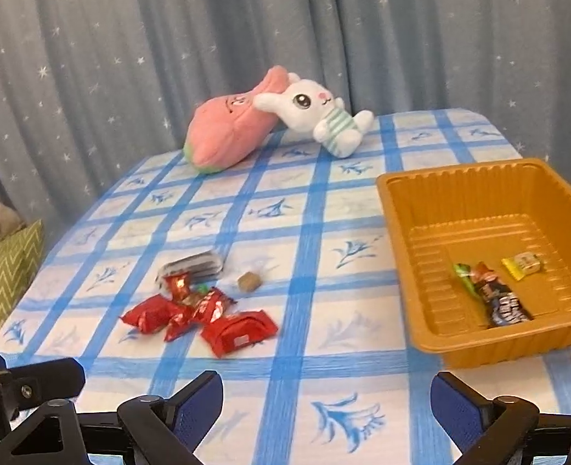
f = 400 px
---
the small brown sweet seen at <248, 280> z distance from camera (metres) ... 0.44
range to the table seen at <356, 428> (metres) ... 0.27
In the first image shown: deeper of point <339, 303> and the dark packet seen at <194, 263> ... dark packet seen at <194, 263>
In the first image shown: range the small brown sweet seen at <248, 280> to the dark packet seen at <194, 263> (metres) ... 0.08
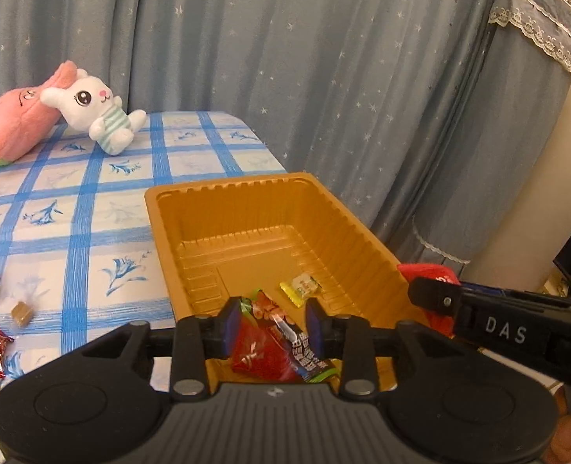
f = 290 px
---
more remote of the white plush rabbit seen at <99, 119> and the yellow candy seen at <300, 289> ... white plush rabbit
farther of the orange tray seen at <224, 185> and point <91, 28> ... point <91, 28>
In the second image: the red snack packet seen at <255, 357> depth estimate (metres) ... 0.22
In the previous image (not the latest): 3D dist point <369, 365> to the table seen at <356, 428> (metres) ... 0.06
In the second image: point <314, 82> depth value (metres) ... 0.80
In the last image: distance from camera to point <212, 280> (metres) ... 0.29
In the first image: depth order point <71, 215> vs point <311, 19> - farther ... point <71, 215>
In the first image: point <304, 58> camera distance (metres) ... 0.81
